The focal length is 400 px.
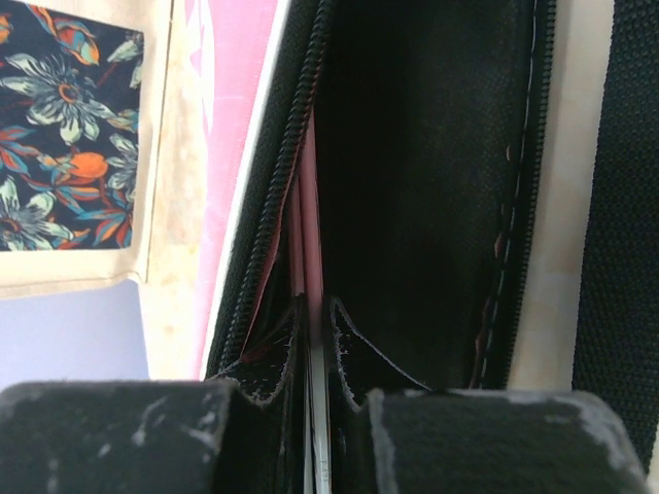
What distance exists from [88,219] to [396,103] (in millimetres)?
390

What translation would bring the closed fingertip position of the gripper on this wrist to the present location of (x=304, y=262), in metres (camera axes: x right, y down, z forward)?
(-0.004, -0.016, -0.017)

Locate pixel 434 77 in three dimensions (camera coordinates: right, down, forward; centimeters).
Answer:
(3.5, -5.8, 13.5)

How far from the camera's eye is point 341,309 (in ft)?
0.413

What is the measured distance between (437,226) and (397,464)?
0.116 metres

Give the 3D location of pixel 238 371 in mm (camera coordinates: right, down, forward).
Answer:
(-18, 24, 81)

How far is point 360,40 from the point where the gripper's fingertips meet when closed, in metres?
0.101

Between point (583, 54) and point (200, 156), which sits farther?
point (200, 156)

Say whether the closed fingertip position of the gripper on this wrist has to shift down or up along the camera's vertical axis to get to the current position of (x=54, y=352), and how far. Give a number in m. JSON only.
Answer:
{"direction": "down", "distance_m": 0.114}

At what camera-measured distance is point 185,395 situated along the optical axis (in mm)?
33

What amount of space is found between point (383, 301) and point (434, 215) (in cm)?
4.0

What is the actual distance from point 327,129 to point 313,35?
68mm

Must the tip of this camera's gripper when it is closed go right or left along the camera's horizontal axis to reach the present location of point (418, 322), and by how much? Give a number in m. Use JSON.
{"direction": "right", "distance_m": 0.036}

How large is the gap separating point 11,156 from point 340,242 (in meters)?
0.352

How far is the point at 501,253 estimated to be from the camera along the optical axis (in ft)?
0.393

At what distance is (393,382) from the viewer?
0.249 feet

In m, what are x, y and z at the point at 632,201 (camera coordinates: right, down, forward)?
(0.070, -0.011, 0.092)

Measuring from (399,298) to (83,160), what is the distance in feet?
1.204

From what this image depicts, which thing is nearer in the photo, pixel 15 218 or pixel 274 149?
pixel 274 149

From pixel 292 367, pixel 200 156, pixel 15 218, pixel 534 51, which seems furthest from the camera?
pixel 15 218

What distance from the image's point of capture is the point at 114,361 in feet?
1.844

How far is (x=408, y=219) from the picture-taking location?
0.486ft

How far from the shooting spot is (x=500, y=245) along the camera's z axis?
12.0cm

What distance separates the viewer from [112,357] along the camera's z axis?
561 mm

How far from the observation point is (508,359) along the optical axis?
0.121 meters

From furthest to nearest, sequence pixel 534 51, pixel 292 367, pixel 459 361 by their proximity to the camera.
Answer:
pixel 459 361 > pixel 534 51 > pixel 292 367

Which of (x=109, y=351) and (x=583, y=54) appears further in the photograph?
(x=109, y=351)
